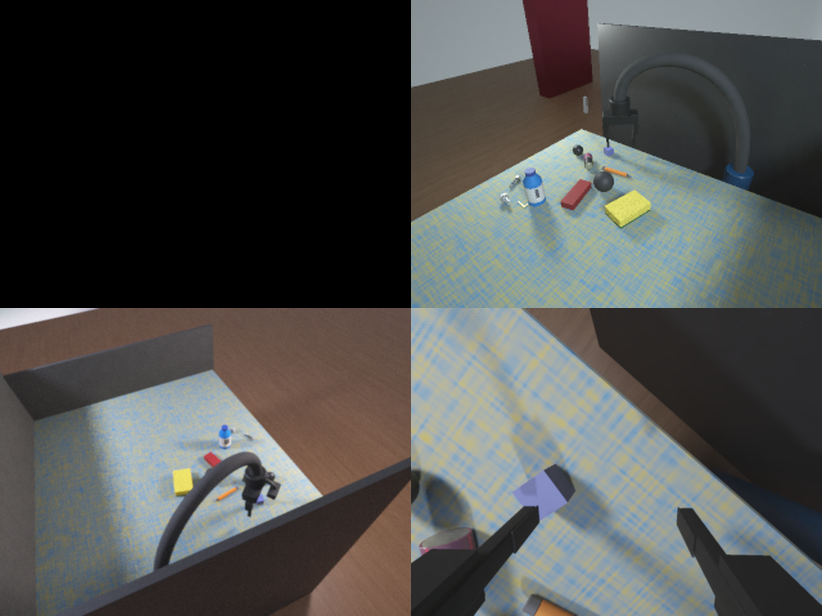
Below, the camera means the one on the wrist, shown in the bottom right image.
the cube at 546,491 left or right of hand	left
vertical TCP jog to the cube at 546,491 in wrist frame	0.012 m up
tool tip to the cube at 546,491 along axis	0.011 m
